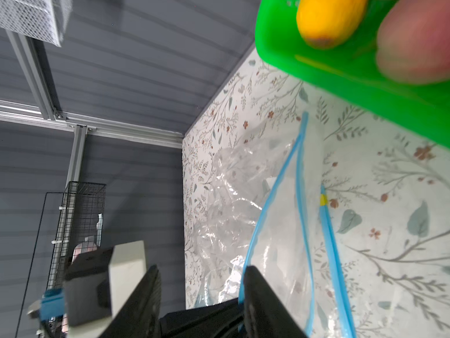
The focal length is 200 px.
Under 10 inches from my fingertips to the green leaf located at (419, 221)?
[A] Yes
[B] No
A
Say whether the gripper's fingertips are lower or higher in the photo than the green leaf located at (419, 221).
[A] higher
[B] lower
B
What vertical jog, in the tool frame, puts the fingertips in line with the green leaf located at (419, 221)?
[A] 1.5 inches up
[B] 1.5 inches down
B
